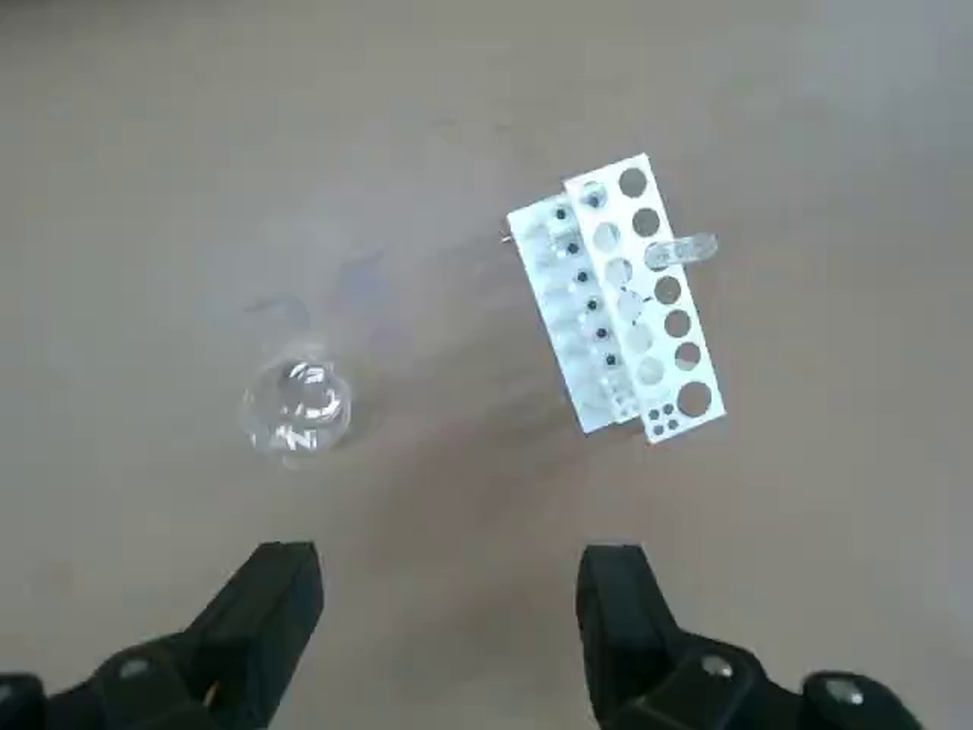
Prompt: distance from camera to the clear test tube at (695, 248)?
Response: Estimated at 38.2 cm.

